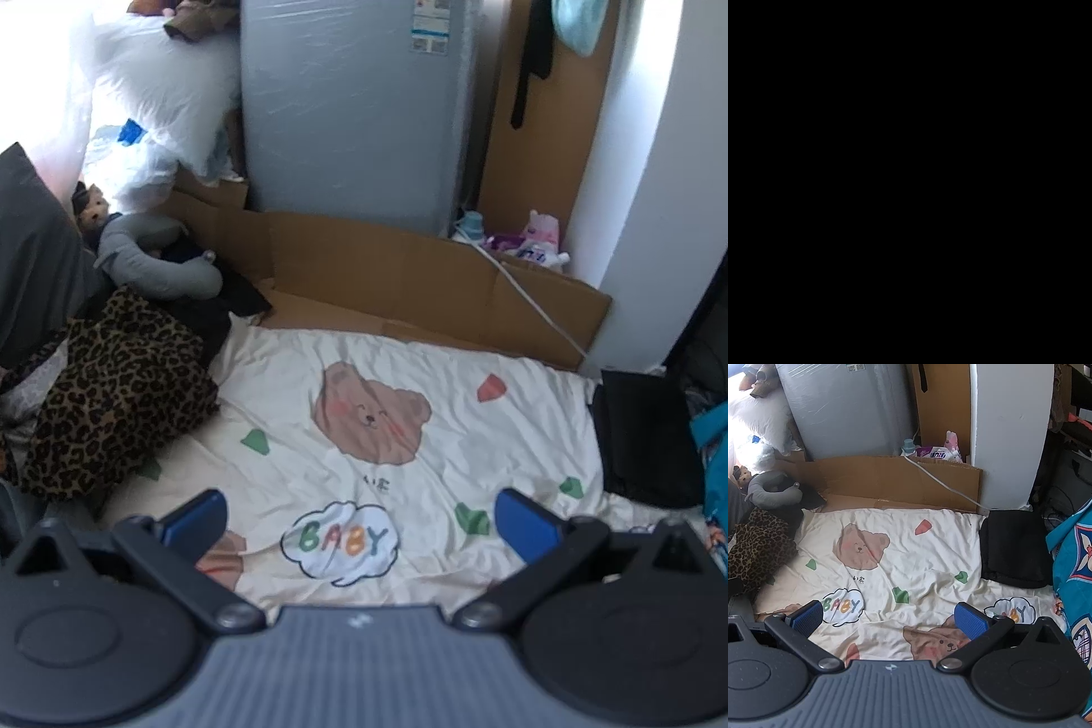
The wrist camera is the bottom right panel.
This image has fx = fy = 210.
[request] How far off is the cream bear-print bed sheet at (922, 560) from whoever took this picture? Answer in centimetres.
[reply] 68.7
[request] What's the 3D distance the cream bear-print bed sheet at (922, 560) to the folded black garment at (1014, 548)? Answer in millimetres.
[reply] 313
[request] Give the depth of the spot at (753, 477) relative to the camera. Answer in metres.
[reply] 0.772
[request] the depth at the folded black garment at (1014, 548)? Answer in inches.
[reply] 24.4
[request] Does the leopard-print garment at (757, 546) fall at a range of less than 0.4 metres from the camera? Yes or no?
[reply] No
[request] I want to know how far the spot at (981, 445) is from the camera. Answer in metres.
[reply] 0.582
